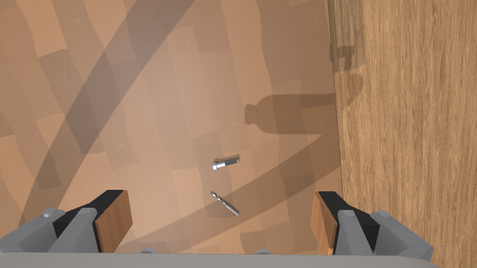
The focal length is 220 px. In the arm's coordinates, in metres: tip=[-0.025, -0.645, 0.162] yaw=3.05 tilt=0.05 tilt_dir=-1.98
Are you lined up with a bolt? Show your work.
Bolt: at (223, 164)
Spot straight below the gripper: (231, 121)
Error right in the picture ≈ -0.012 m
Error up in the picture ≈ -0.068 m
Picture right, in the arm's axes = (cos(yaw), sin(yaw)) = (cos(3.05), sin(3.05)) = (-0.996, 0.091)
Picture up, in the arm's axes = (-sin(yaw), cos(yaw)) = (-0.091, -0.996)
Move = error right * picture right + error up * picture up = -0.012 * (-0.996, 0.091) + (-0.068) * (-0.091, -0.996) = (0.018, 0.067) m
Target = tip + move = (-0.025, -0.645) + (0.018, 0.067) = (-0.007, -0.578) m
Distance to move = sqrt(0.018^2 + 0.067^2) = 0.069 m
Lined up (within 0.02 m)? 0.069 >= 0.02, so no
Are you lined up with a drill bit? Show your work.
Drill bit: at (226, 205)
Spot straight below the gripper: (231, 121)
Error right in the picture ≈ -0.010 m
Error up in the picture ≈ -0.146 m
Picture right, in the arm's axes = (cos(yaw), sin(yaw)) = (cos(3.05), sin(3.05)) = (-0.996, 0.091)
Picture up, in the arm's axes = (-sin(yaw), cos(yaw)) = (-0.091, -0.996)
Move = error right * picture right + error up * picture up = -0.010 * (-0.996, 0.091) + (-0.146) * (-0.091, -0.996) = (0.023, 0.145) m
Target = tip + move = (-0.025, -0.645) + (0.023, 0.145) = (-0.002, -0.500) m
Distance to move = sqrt(0.023^2 + 0.145^2) = 0.147 m
Lined up (within 0.02 m)? 0.147 >= 0.02, so no
